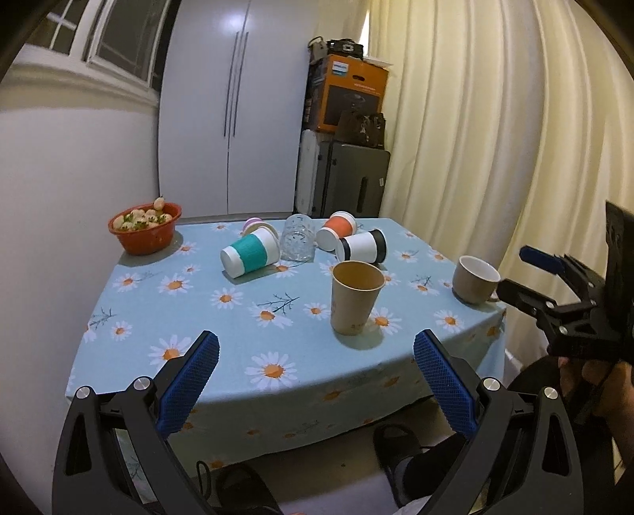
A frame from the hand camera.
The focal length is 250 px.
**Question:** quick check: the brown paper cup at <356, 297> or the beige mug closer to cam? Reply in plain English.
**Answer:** The brown paper cup is in front.

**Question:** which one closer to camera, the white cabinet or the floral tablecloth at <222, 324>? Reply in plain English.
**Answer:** The floral tablecloth sits closer.

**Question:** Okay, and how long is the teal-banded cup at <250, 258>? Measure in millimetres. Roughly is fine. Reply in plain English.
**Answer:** I make the teal-banded cup at <250, 258> about 108 mm.

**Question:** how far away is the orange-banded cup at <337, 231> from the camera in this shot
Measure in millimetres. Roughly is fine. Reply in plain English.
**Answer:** Around 532 mm.

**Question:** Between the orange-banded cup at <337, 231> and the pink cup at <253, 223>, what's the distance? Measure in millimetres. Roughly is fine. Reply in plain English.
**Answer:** ~182 mm

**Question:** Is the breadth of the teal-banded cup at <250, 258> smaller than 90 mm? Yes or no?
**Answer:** yes

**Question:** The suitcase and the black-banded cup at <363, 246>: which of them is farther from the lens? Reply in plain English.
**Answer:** That's the suitcase.

